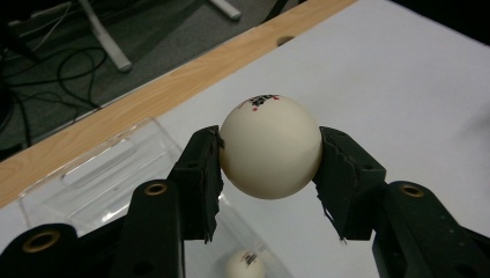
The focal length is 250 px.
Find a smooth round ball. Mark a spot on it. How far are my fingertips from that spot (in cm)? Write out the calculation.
Where the fingertips would meet: pixel (266, 155), depth ≈ 11.4 cm
Smooth round ball: pixel (244, 264), depth ≈ 23.9 cm
Ahead = object depth − fingertip depth = 23.9 − 11.4 = 12.5 cm
Right of the fingertips ≈ -1.0 cm
Down from the fingertips ≈ 11.2 cm
Straight-line distance = √(ahead² + right² + down²) = √(12.5² + (-1.0)² + 11.2²) = 16.8 cm
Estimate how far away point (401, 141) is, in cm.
36.2
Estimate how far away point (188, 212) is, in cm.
7.7
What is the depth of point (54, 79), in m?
1.34
